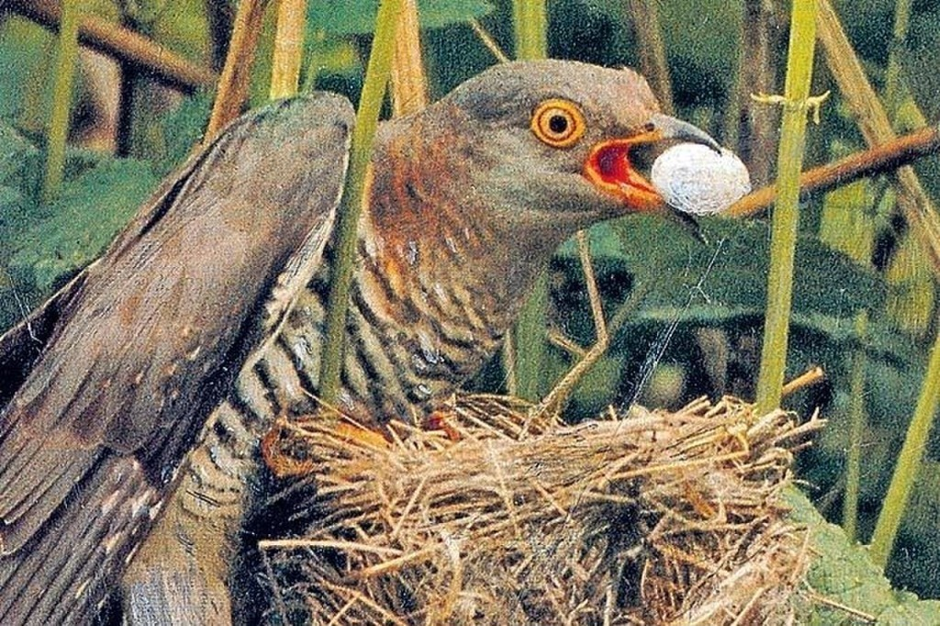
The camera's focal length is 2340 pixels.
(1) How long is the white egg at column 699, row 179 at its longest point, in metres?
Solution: 0.018
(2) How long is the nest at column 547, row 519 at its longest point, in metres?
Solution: 0.093
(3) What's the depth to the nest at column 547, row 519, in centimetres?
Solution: 41.1
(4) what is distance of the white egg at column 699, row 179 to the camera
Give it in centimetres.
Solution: 43.0
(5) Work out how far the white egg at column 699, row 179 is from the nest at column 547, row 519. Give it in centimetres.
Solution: 7.0
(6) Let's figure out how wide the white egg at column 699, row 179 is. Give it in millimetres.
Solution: 13
